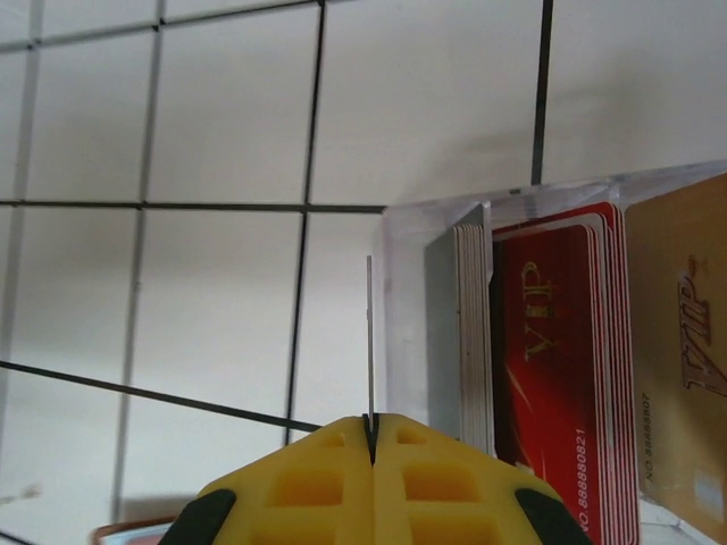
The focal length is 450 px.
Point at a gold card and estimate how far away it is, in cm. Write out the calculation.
Pixel: (675, 229)
Edge pixels: (676, 191), (676, 514)
Apparent size = 514 - 191 = 323 px
Real size ≈ 8.4 cm
Depth = focal length · real size / apparent size = 450 · 8.4 / 323 = 11.7 cm
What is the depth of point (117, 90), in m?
0.252
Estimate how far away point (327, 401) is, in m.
0.201
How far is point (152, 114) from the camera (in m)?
0.242
